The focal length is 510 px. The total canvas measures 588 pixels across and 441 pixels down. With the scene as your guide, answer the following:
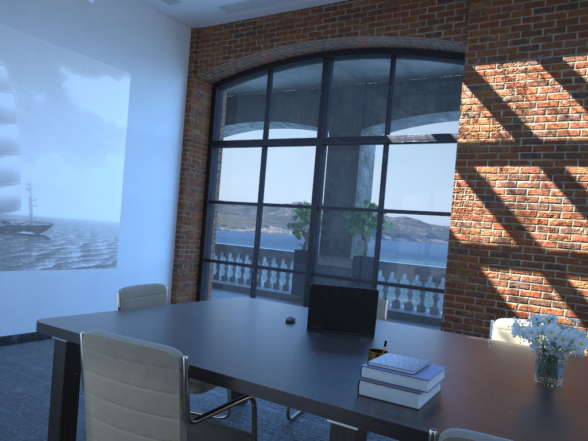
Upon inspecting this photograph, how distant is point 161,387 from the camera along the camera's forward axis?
188cm

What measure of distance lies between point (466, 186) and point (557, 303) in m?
1.34

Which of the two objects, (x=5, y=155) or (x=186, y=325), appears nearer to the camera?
(x=186, y=325)

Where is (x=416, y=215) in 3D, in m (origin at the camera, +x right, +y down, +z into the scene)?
(1.36, -0.29, 5.69)

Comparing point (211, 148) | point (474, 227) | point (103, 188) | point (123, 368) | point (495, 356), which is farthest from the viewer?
point (211, 148)

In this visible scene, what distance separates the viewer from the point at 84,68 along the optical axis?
5.60 meters

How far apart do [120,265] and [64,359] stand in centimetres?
373

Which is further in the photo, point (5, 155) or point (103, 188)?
point (103, 188)

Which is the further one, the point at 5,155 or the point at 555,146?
the point at 5,155

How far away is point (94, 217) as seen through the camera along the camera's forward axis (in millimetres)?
5861

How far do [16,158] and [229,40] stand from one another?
3034 millimetres

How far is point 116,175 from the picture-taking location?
6075 mm

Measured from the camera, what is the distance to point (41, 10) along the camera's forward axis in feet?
16.9

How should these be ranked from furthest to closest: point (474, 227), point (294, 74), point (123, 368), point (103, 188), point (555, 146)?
point (294, 74), point (103, 188), point (474, 227), point (555, 146), point (123, 368)

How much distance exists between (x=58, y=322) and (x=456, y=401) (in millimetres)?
1971

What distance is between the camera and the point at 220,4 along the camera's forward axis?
20.0 ft

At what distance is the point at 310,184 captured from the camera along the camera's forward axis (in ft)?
21.1

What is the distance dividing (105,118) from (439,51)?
12.5 feet

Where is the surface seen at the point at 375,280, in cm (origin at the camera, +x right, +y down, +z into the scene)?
(95, 46, 590)

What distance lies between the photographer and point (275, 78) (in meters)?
6.74

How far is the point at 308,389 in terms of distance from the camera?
6.11ft

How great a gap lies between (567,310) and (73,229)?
5033mm

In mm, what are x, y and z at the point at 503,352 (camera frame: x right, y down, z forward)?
(1151, 613, 2799)
